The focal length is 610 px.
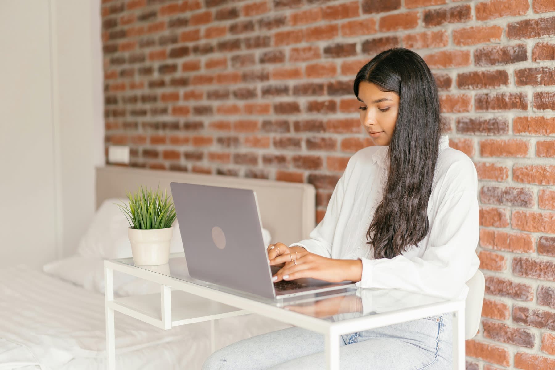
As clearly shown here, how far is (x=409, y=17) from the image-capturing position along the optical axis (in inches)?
87.3

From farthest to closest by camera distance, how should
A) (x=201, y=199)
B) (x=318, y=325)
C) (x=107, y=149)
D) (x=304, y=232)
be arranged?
1. (x=107, y=149)
2. (x=304, y=232)
3. (x=201, y=199)
4. (x=318, y=325)

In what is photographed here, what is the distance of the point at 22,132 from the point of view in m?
4.01

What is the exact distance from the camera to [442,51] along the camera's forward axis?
2121mm

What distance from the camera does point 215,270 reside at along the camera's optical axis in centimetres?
141

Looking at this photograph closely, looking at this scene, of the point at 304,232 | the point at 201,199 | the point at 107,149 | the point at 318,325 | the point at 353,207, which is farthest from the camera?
the point at 107,149

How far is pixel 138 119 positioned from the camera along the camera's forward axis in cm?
368

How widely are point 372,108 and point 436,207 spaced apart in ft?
1.06

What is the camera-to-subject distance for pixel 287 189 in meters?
2.60

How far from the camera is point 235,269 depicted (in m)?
1.33

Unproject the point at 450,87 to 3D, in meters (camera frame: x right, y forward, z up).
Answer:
(0.60, 2.11, 0.34)

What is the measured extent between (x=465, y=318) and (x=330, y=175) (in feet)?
3.41

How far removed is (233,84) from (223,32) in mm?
275

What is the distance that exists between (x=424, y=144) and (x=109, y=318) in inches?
39.6

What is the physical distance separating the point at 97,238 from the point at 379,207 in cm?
187

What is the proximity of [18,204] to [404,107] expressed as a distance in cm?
317

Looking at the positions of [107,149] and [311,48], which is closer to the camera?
[311,48]

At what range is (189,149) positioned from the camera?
3322 mm

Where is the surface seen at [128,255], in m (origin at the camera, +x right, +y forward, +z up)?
(-0.70, 2.87, -0.33)

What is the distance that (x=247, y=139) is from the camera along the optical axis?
2977mm

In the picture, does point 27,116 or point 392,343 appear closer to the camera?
point 392,343

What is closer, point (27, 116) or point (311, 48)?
point (311, 48)

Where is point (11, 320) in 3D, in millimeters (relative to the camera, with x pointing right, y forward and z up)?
(-973, 2225, -495)
